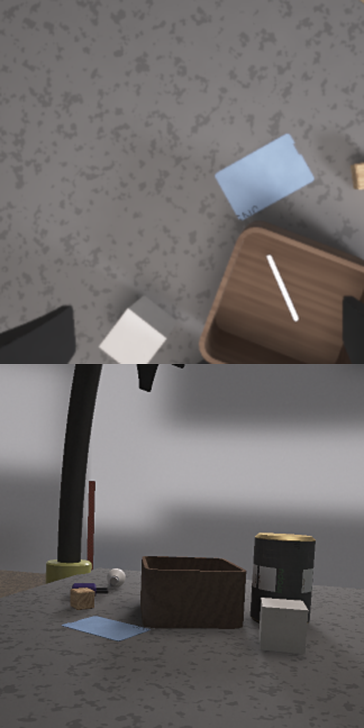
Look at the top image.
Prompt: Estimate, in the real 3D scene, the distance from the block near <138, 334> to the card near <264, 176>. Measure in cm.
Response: 18.8 centimetres

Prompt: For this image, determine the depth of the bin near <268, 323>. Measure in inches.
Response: 14.7 inches

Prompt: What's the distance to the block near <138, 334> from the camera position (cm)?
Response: 36.2 centimetres

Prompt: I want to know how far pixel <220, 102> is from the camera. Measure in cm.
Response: 39.2 centimetres

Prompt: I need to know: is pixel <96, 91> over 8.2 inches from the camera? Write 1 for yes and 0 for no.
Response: 1

